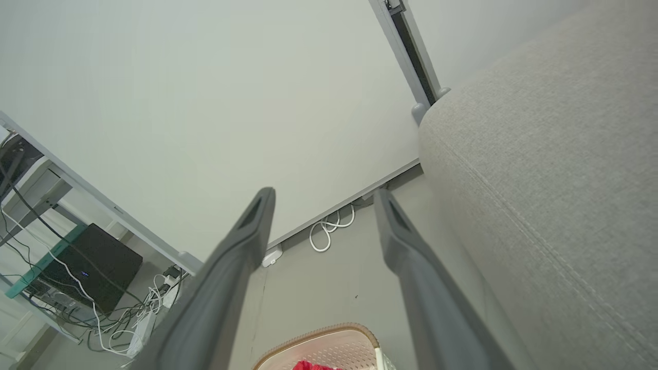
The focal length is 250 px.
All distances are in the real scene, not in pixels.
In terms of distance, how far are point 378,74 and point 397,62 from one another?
5.5 centimetres

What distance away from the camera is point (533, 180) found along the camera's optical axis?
0.220 meters

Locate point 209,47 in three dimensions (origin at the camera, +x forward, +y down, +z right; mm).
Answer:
(589, -325, -278)

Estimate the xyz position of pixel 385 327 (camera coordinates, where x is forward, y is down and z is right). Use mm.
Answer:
(550, 320, 132)

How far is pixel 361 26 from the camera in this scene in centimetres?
59.3

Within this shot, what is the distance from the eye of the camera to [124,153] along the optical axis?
0.706m

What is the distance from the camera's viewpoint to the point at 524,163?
23.7cm

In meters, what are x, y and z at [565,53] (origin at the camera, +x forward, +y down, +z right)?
(0.294, -0.163, 0.299)

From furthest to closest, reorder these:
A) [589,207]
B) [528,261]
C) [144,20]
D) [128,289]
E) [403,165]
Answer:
1. [128,289]
2. [403,165]
3. [144,20]
4. [528,261]
5. [589,207]

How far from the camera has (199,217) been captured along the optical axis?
0.840 meters

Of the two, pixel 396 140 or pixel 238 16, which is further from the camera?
pixel 396 140

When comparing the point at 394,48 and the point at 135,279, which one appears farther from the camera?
the point at 135,279

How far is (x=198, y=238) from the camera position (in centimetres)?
88.9

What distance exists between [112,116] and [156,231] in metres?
0.404

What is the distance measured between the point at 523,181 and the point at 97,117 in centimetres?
91.7

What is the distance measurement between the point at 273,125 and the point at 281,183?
0.615 feet

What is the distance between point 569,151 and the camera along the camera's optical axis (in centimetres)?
20.9

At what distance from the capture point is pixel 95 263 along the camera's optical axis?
159.8cm

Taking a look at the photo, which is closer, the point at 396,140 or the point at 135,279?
the point at 396,140

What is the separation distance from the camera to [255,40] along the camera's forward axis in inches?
23.22

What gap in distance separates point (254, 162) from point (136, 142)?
0.329 m

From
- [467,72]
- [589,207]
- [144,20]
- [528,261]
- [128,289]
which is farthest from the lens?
[128,289]

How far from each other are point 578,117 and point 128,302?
2.101 meters
